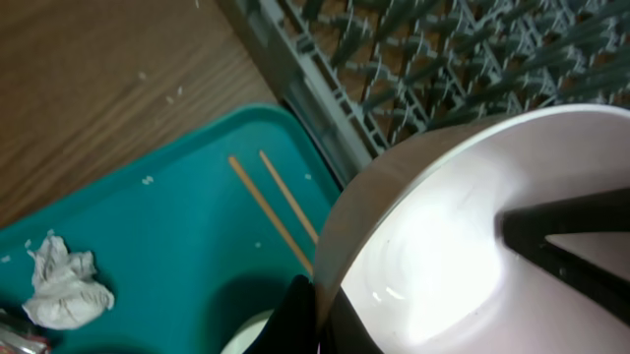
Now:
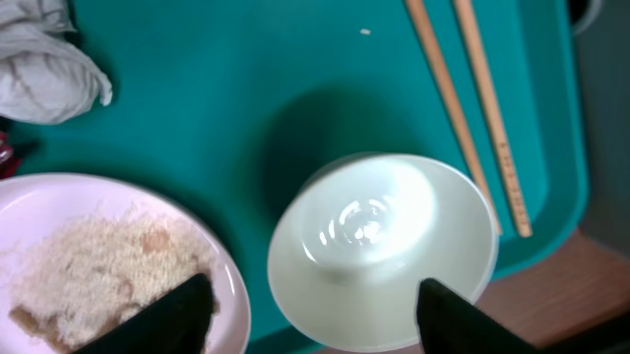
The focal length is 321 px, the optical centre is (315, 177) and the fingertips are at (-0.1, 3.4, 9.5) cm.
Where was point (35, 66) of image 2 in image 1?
[75, 298]
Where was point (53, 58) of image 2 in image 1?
[85, 293]
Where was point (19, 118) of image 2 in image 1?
[58, 328]
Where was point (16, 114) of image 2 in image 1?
[59, 326]
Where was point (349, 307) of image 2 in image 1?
out of view
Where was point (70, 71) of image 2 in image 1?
[94, 297]
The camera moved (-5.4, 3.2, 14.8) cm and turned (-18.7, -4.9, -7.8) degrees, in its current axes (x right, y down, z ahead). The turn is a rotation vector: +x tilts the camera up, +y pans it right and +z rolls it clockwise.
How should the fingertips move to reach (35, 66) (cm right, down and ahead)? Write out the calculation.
Match in image 1: (75, 298)
Lens distortion: small
Corrected for the turn = (75, 298) rotated by (18.7, 4.9, 7.8) degrees = (119, 157)
Shift in y = 157 - 66 = 91 px
Pixels from centre = 157 - 177 = -20 px
Depth = (focal length · move down - pixels from centre · move ahead) / shift = (321 · 3.2 - (-20) · 14.8) / 91 = (1027.2 - (-296)) / 91 = 1323.2 / 91 = 14.5 cm
Right of the camera ≈ -12.8 cm
Down from the camera ≈ -5.2 cm
From the fingertips = (right, down, depth) - fingertips = (-12.8, -5.2, 14.5) - (-0.1, 3.4, 9.5) = (-12.7, -8.6, 5.0) cm
Between the fingers? no
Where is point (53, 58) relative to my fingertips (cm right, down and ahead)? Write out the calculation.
Match in image 1: (85, 293)
Lens distortion: small
Corrected for the turn = (85, 293) rotated by (18.7, 4.9, 7.8) degrees = (128, 154)
Shift in y = 154 - 58 = 96 px
Pixels from centre = 154 - 177 = -23 px
Depth = (focal length · move down - pixels from centre · move ahead) / shift = (321 · 3.2 - (-23) · 14.8) / 96 = (1027.2 - (-340.4)) / 96 = 1367.6 / 96 = 14.2 cm
Right of the camera ≈ -11.8 cm
Down from the camera ≈ -5.4 cm
From the fingertips = (right, down, depth) - fingertips = (-11.8, -5.4, 14.2) - (-0.1, 3.4, 9.5) = (-11.7, -8.8, 4.7) cm
Between the fingers? no
